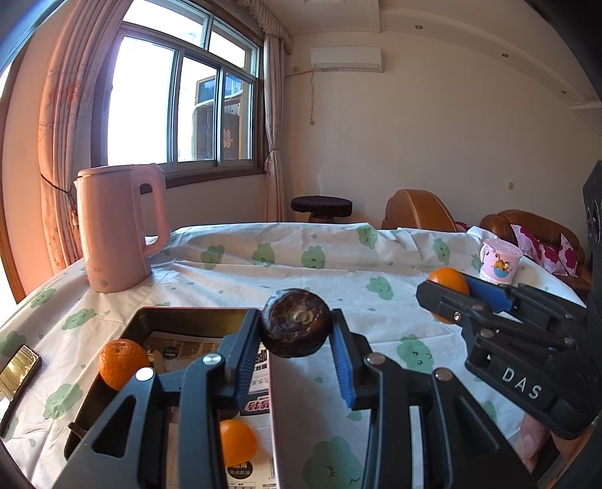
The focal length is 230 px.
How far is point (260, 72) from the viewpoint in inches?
72.19

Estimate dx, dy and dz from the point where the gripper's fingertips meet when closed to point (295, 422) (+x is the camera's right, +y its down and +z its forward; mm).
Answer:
(1, 101, 23)

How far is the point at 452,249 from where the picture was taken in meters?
0.43

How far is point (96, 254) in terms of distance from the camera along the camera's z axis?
284 millimetres

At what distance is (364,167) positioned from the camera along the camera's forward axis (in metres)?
2.30

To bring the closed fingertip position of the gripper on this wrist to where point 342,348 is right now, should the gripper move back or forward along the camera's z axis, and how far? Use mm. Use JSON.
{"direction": "back", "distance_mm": 44}

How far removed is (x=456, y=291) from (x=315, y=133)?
2.62 metres

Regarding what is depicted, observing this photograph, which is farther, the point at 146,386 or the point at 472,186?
the point at 472,186

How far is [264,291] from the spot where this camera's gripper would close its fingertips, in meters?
0.21

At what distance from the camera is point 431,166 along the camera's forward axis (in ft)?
6.68

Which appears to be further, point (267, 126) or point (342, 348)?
point (267, 126)

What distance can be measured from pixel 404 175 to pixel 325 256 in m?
2.28

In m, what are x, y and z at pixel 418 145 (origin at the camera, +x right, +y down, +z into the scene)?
(1.342, -1.203, 2.004)

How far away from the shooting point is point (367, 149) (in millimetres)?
2214

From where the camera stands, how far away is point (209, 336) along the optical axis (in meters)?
0.24

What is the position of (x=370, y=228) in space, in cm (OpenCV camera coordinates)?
(15.9, -6.1, 46.5)

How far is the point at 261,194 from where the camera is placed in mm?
2338

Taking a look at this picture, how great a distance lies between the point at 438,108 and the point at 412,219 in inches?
66.39

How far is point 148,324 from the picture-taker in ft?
0.72

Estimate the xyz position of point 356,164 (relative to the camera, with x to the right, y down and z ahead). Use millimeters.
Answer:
(677, -1015, 2322)

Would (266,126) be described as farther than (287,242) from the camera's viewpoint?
Yes

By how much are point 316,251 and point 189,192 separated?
50.00 inches

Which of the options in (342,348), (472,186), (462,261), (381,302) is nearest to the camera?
(342,348)

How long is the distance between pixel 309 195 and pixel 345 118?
3.304 ft

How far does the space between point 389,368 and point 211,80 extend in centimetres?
212.8

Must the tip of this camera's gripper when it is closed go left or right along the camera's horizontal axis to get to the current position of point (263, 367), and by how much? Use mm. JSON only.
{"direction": "left", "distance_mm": 29}

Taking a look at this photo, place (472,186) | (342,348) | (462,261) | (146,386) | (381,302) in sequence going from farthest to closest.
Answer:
(472,186), (462,261), (381,302), (342,348), (146,386)
